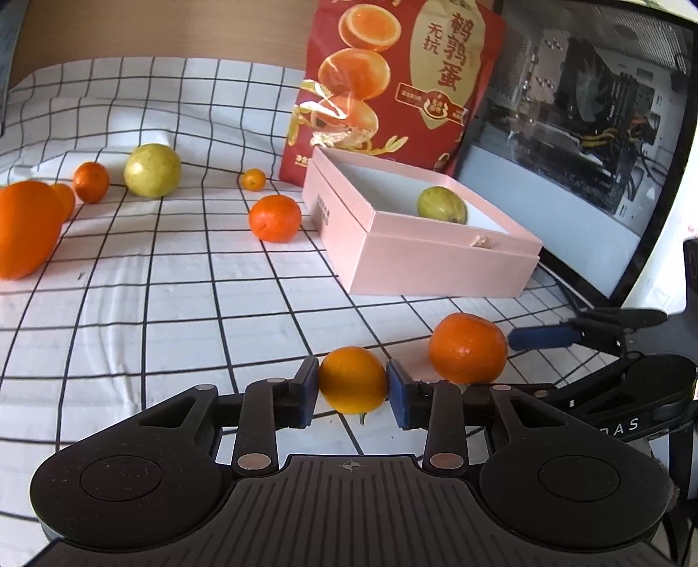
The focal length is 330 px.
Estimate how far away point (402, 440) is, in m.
0.151
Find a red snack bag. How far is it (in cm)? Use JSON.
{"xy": [392, 83], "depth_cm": 35.6}
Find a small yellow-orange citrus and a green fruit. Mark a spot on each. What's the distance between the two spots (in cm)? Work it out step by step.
Small yellow-orange citrus: pixel (352, 379), depth ≈ 13.2 cm
Green fruit: pixel (151, 170), depth ≈ 27.2 cm
Offset across the image ≈ 25.6 cm
Depth offset = 27.2 - 13.2 = 14.0 cm
Straight-line distance = √(offset across the image² + depth offset²) = √(25.6² + 14.0²) = 29.2 cm
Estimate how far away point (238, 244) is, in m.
0.267
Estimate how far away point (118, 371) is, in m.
0.134
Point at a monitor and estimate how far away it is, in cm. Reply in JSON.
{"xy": [567, 152], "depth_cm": 36.4}
